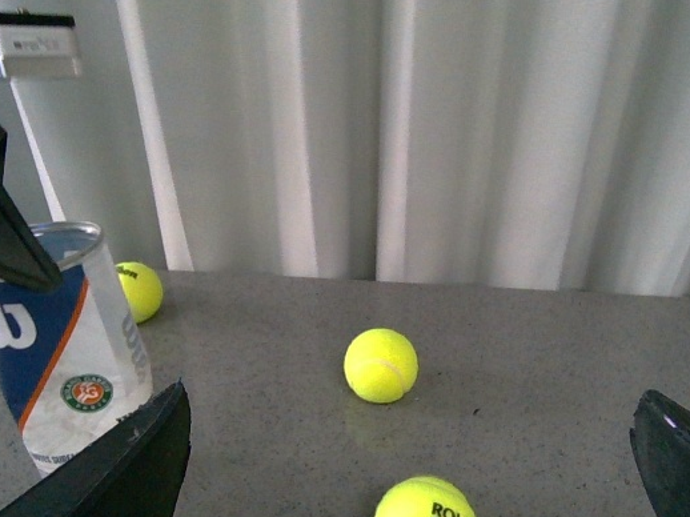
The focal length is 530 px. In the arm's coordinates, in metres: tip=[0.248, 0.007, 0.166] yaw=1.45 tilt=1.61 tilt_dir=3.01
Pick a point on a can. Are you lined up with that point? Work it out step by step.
Can: pixel (67, 349)
Spot straight below the gripper: below the picture
Offset right in the picture ≈ -0.172 m
Offset up in the picture ≈ 0.162 m
Picture right, in the arm's axes = (cos(yaw), sin(yaw)) = (cos(1.45), sin(1.45)) = (0.121, 0.993)
Picture up, in the arm's axes = (-sin(yaw), cos(yaw)) = (-0.993, 0.121)
Move = offset right × picture right + offset up × picture up = -0.172 × (0.121, 0.993) + 0.162 × (-0.993, 0.121) = (-0.182, -0.151) m
New position = tip + move = (0.248, 0.007) + (-0.182, -0.151) = (0.066, -0.144) m
Distance to move = √((-0.182)² + (-0.151)²) = 0.236 m
Lined up (within 0.02 m)? 0.236 ≥ 0.02, so no
